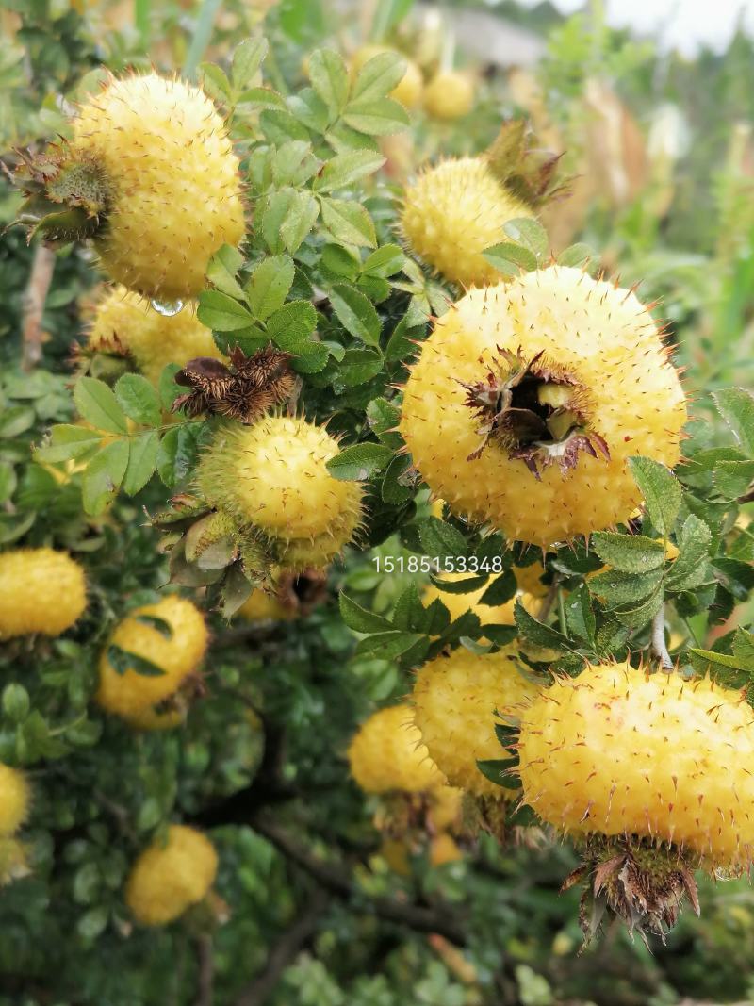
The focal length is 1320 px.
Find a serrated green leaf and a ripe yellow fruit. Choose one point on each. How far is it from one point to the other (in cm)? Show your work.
Serrated green leaf: pixel (658, 492), depth ~ 18.6 cm
Ripe yellow fruit: pixel (543, 404), depth ~ 17.5 cm
Gap in the image plane ~ 2.1 cm
Depth gap = 18.6 - 17.5 = 1.1 cm
Total distance = sqrt(gap in the image plane**2 + depth gap**2) = sqrt(2.1**2 + 1.1**2) = 2.4 cm
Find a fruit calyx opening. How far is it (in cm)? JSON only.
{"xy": [533, 413], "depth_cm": 17.4}
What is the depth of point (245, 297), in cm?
20.8
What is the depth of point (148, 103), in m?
0.203
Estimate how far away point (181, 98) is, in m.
0.207
